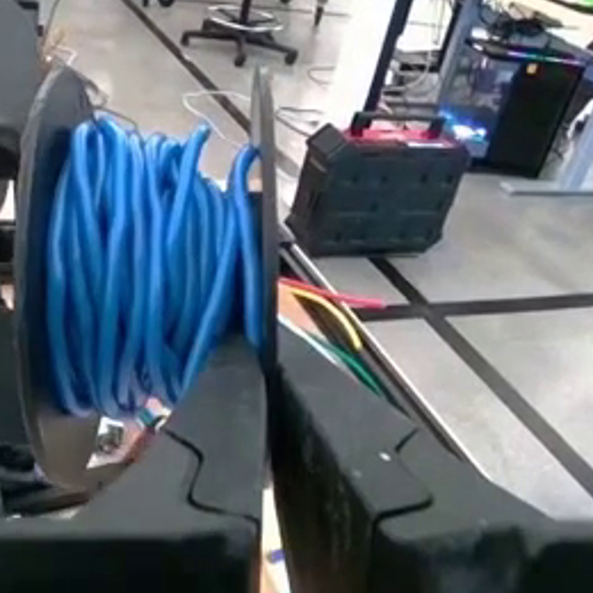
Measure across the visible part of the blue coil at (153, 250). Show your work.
Real span ≈ 4.3 cm
Edge pixels: (153, 135), (153, 395)
Span in pixels = 395 - 135 = 260 px
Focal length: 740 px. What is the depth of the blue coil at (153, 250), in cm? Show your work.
Depth = focal length × real span / span in pixels = 740 × 4.3 / 260 = 12.2 cm
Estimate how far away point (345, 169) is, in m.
2.17
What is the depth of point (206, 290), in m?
0.11
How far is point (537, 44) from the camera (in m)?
3.10
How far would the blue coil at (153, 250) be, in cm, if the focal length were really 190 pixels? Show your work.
Depth = focal length × real span / span in pixels = 190 × 4.3 / 260 = 3.1 cm
